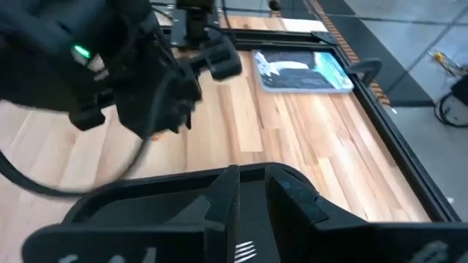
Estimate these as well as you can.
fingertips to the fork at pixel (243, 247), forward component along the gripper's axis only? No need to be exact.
The forward offset of the fork at pixel (243, 247) from the gripper's fingertips along the gripper's pointing direction is 6 in.

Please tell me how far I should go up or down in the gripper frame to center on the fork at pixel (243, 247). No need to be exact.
The up/down move of the end effector in its own frame that lines it up with the fork at pixel (243, 247) is 8 in down.

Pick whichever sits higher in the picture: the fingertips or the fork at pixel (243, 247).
The fingertips are higher in the picture.

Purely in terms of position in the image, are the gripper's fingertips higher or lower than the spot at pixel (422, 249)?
In the image, the gripper's fingertips appear higher than the spot at pixel (422, 249).

